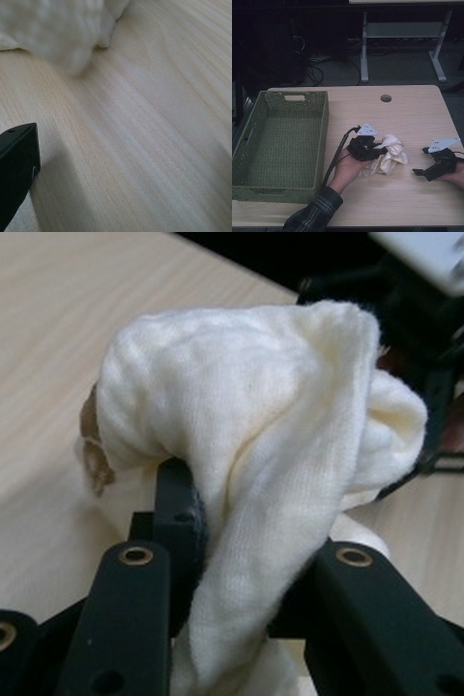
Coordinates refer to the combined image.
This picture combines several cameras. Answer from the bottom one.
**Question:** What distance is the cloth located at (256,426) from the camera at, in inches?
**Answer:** 3.4 inches or so.

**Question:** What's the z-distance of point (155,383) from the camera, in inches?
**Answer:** It's about 3.7 inches away.

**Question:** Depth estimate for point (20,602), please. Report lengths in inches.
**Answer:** Approximately 6.1 inches.

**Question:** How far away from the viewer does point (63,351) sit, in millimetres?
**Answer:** Its depth is about 249 millimetres.

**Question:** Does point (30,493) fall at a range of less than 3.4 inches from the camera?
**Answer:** no

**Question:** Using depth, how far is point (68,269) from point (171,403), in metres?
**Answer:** That's roughly 0.276 metres.

